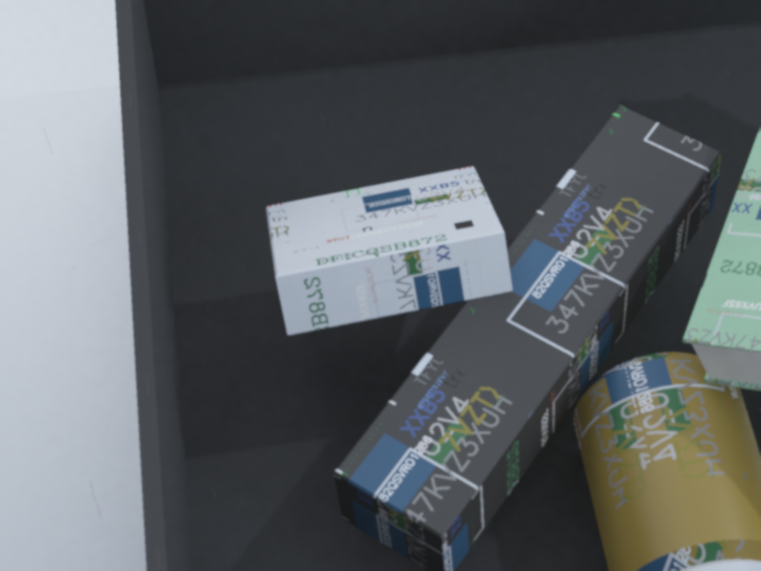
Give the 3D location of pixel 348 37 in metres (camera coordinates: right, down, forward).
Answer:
(-0.015, -0.113, 0.779)

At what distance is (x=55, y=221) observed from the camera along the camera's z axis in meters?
0.74

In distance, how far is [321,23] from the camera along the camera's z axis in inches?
30.29

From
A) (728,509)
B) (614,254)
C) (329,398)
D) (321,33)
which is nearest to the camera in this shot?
(728,509)

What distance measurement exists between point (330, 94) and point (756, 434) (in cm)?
25.1

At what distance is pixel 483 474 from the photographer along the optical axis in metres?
0.59

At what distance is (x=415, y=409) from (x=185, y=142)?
8.55 inches

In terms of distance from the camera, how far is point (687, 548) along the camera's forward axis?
0.57m

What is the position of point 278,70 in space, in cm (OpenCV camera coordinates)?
(-4.7, -9.9, 79.0)

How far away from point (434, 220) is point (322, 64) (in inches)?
6.98

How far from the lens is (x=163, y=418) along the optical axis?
565 mm

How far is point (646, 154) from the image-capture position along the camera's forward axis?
2.171ft

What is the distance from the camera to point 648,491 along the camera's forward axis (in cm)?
58.8

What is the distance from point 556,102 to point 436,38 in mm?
63

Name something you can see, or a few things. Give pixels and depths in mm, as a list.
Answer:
- box [386, 250]: 620 mm

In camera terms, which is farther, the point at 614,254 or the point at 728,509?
the point at 614,254

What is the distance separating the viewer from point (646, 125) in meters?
0.67
